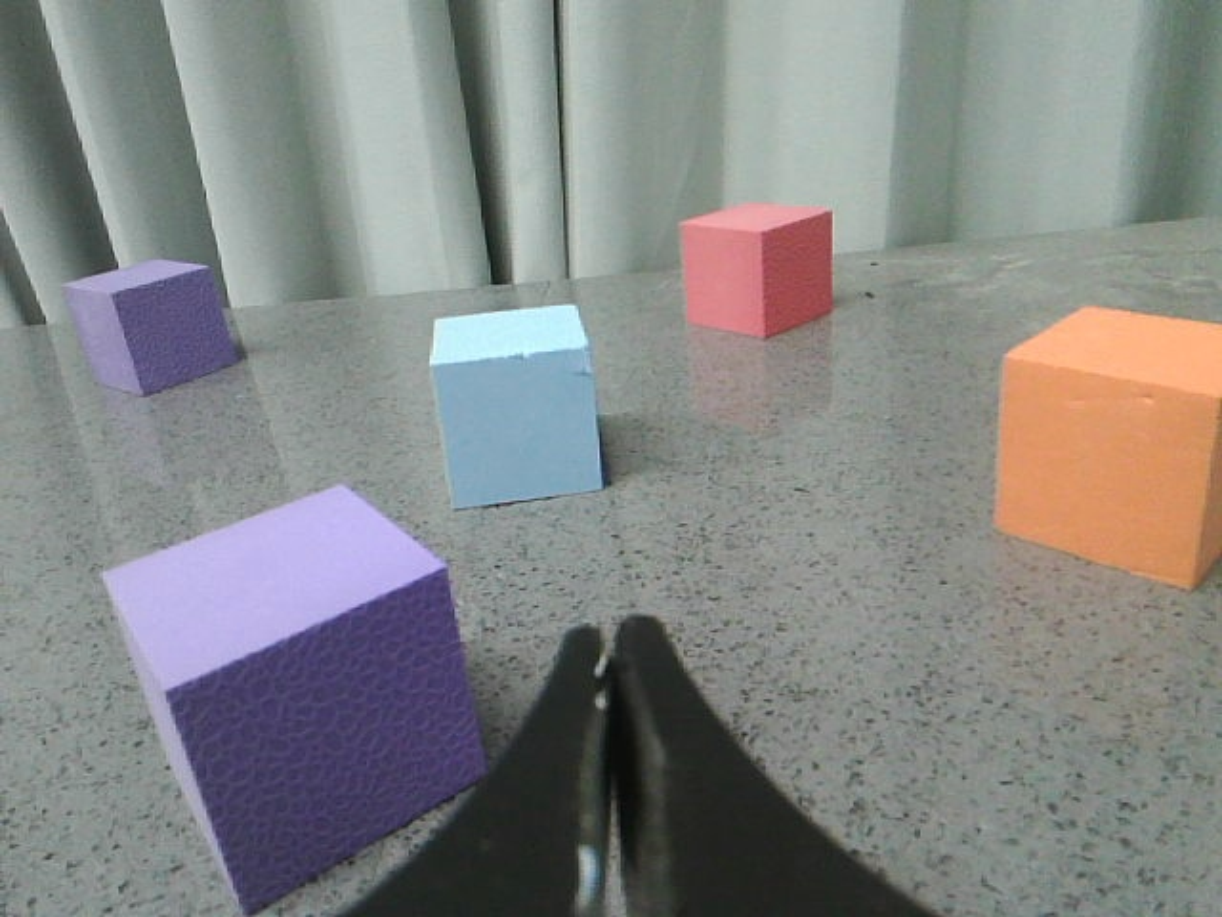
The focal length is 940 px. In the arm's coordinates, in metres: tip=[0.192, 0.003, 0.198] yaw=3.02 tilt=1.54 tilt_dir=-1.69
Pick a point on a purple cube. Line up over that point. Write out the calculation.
Purple cube: pixel (294, 648)
Going straight down, the gripper lands: below the picture
Error right in the picture ≈ -0.070 m
Error up in the picture ≈ 0.065 m
Picture right, in the arm's axes = (cos(yaw), sin(yaw)) = (cos(3.02), sin(3.02)) = (-0.993, 0.121)
Picture up, in the arm's axes = (-sin(yaw), cos(yaw)) = (-0.121, -0.993)
Move = error right × picture right + error up × picture up = -0.070 × (-0.993, 0.121) + 0.065 × (-0.121, -0.993) = (0.062, -0.073) m
Target = tip + move = (0.192, 0.003) + (0.062, -0.073) = (0.254, -0.070) m
Distance to move = √(0.062² + (-0.073)²) = 0.096 m
Lined up already (within 0.02 m)? 0.096 ≥ 0.02, so no
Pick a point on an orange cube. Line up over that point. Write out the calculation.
Orange cube: pixel (1110, 449)
Going straight down, the gripper lands: below the picture
Error right in the picture ≈ 0.138 m
Error up in the picture ≈ 0.160 m
Picture right, in the arm's axes = (cos(yaw), sin(yaw)) = (cos(3.02), sin(3.02)) = (-0.993, 0.121)
Picture up, in the arm's axes = (-sin(yaw), cos(yaw)) = (-0.121, -0.993)
Move = error right × picture right + error up × picture up = 0.138 × (-0.993, 0.121) + 0.160 × (-0.121, -0.993) = (-0.156, -0.142) m
Target = tip + move = (0.192, 0.003) + (-0.156, -0.142) = (0.036, -0.139) m
Distance to move = √((-0.156)² + (-0.142)²) = 0.211 m
Lined up already (within 0.02 m)? 0.211 ≥ 0.02, so no
